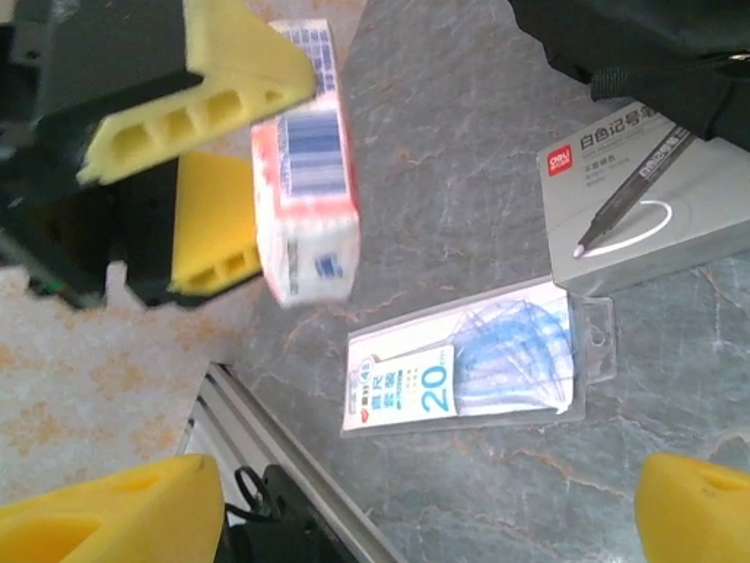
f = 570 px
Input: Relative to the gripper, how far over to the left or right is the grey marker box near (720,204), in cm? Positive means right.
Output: 12.9
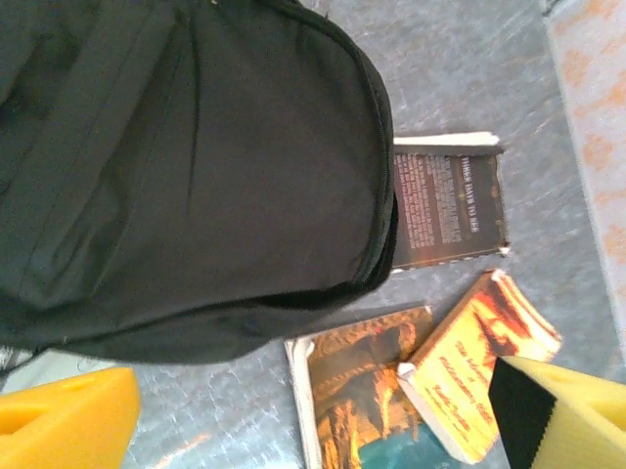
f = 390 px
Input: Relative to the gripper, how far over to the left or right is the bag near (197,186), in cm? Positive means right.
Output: -8.1
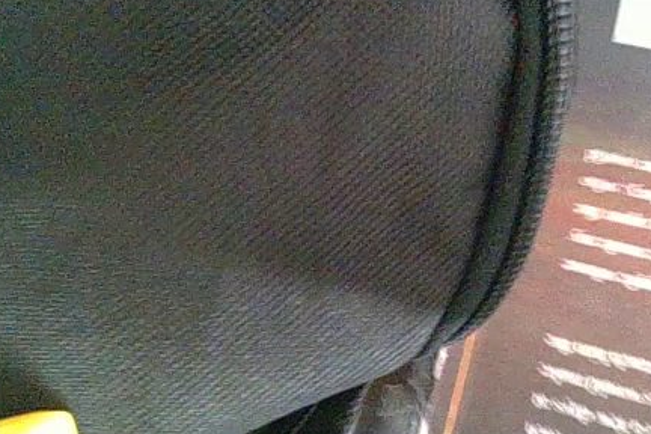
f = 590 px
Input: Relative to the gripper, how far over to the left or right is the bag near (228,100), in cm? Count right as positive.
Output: -2.2
